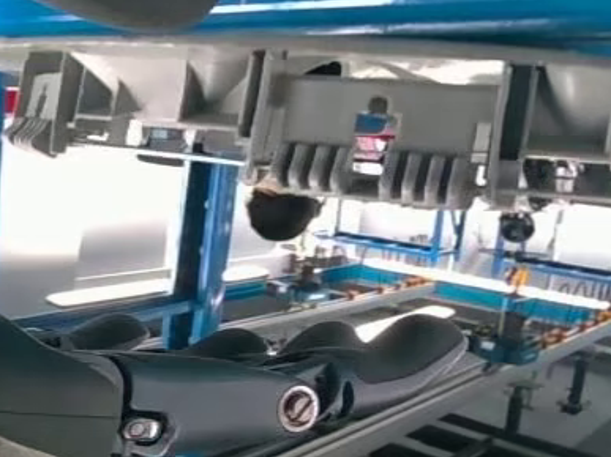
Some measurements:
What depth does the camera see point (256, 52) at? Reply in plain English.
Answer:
Point (256, 52) lies at roughly 20.2 centimeters from the camera.
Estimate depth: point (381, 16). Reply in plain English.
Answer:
The estimated depth of point (381, 16) from the camera is 20.9 centimeters.
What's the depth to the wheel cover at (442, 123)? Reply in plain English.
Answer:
The camera sees the wheel cover at (442, 123) at a depth of 19.6 centimeters.
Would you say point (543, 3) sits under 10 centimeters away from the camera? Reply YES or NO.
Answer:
NO
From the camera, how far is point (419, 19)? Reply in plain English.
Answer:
From the lens, point (419, 19) is about 20.6 centimeters away.
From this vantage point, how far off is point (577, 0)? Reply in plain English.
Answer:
The camera sees point (577, 0) at a depth of 19.1 centimeters.
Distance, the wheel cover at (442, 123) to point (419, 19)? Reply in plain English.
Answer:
A string stretched from the wheel cover at (442, 123) to point (419, 19) would measure 3.4 centimeters.
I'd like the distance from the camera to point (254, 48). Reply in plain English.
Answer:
Relative to the camera, point (254, 48) sits at a depth of 20.2 centimeters.
